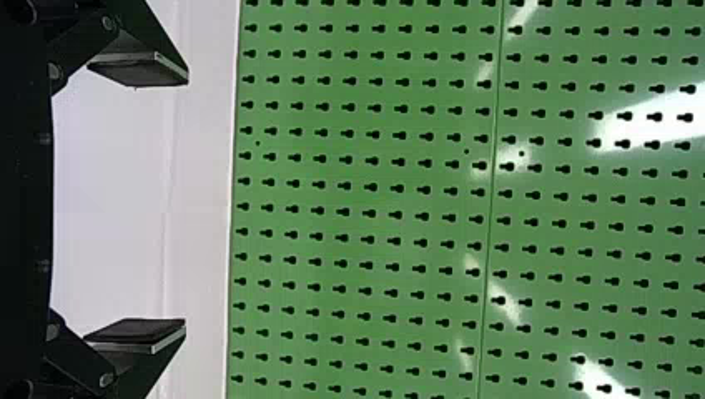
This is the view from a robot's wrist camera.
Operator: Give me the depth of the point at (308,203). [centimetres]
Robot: 70.0 cm
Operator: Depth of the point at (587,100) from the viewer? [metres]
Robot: 0.645 m
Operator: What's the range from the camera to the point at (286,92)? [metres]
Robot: 0.697 m
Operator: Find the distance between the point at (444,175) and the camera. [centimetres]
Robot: 67.3 cm
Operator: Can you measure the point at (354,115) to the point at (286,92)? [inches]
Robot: 5.6 in
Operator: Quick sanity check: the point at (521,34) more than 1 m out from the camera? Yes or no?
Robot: No
